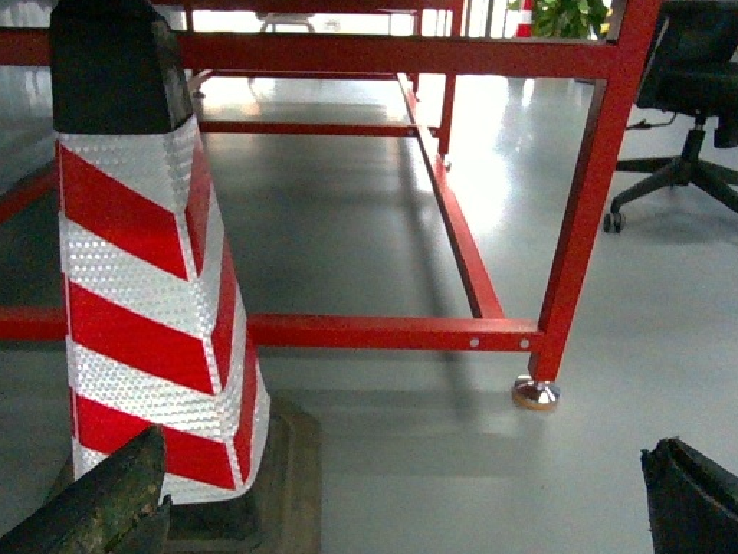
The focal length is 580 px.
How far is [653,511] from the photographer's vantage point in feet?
0.320

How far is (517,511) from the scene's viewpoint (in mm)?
763

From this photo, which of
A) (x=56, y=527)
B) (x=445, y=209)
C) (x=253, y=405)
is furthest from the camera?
(x=445, y=209)

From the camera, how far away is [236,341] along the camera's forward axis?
663mm

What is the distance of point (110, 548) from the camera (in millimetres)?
72

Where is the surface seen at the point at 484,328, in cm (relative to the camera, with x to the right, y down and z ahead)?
(17.7, 8.1, 90.0)

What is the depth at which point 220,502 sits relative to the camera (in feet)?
2.110

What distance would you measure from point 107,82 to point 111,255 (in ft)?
0.492

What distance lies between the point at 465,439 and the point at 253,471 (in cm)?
35.3

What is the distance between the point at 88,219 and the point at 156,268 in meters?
0.072

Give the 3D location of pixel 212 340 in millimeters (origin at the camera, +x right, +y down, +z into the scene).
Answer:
(-159, 65, 580)

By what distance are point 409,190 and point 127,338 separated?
1418mm

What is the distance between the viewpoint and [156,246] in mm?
530

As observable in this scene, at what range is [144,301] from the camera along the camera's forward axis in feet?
1.793

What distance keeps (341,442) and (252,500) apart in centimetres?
21.6

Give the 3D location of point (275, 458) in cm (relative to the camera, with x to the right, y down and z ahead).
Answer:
(-12.8, 24.8, 77.3)

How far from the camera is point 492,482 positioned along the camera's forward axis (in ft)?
2.641

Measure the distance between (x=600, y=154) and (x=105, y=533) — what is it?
2.601 ft

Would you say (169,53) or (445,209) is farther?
(445,209)

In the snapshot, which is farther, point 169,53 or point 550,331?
point 550,331

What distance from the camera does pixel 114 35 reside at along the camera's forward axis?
0.473 m

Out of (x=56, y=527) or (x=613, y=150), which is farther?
(x=613, y=150)

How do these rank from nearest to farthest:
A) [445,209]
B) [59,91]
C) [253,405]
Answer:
[59,91] → [253,405] → [445,209]
